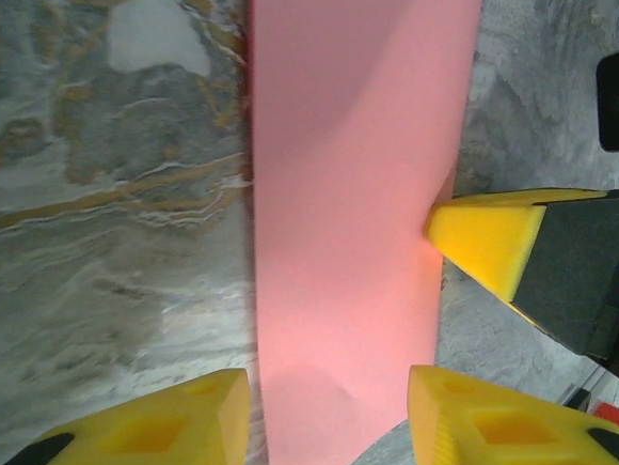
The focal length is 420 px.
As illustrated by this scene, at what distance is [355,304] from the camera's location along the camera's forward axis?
0.497 feet

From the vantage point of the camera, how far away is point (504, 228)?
143mm

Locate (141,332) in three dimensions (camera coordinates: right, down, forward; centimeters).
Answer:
(-4.0, 2.4, 10.1)

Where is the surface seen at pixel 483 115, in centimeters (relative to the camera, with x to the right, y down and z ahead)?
(7.6, -5.0, 17.8)

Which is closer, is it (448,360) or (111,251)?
(111,251)

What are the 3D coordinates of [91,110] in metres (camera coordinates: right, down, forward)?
(-0.043, -0.024, 0.082)

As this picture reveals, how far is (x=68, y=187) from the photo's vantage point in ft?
0.272

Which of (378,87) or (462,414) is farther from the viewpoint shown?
(378,87)

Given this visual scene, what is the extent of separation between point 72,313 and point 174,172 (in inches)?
1.46

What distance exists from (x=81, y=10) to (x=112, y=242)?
0.148 ft

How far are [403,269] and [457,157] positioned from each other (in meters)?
0.051

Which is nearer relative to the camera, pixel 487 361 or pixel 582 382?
pixel 487 361

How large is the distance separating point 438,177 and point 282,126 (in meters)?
0.079

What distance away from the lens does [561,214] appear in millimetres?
137

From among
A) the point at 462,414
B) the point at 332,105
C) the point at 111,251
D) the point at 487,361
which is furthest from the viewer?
the point at 487,361

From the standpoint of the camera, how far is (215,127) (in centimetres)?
10.0

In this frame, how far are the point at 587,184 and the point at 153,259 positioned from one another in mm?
310

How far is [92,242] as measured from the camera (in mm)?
88

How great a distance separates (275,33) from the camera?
0.104m

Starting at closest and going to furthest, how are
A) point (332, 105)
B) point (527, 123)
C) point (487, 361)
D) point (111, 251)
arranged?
point (111, 251) < point (332, 105) < point (527, 123) < point (487, 361)

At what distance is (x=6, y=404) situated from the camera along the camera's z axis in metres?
0.085

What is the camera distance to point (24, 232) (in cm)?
8.0

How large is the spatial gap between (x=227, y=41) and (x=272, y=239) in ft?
0.172
